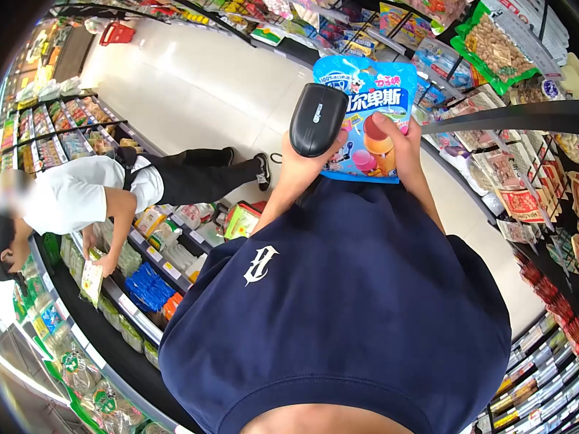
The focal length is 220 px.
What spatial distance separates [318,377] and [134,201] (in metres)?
0.698

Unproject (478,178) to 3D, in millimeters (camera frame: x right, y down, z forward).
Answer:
(922, -213, 801)

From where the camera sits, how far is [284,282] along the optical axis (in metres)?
0.229

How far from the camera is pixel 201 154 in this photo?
130.7 centimetres

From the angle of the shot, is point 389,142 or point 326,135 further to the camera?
point 389,142

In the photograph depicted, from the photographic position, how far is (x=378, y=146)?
0.315 metres

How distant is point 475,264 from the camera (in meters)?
0.243

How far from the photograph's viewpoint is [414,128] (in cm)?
29.4

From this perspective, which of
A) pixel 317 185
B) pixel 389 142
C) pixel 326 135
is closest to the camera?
pixel 326 135

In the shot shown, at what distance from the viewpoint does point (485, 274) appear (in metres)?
0.227

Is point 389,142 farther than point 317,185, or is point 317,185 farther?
point 317,185

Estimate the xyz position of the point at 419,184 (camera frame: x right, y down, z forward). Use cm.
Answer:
(21.0, -5.7, 31.8)

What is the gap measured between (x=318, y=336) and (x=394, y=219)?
0.585 feet

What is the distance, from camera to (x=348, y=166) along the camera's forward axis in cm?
34.9

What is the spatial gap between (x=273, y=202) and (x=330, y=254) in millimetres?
140

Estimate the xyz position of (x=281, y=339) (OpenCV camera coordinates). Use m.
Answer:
(-0.009, 0.103, 0.169)

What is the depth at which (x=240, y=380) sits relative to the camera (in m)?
0.147

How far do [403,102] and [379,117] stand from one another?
49 millimetres

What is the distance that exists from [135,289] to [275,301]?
1.006 meters

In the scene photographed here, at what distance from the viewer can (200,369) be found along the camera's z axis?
0.536ft

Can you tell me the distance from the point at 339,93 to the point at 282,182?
0.517 feet

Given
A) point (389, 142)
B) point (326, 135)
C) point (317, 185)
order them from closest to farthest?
point (326, 135)
point (389, 142)
point (317, 185)
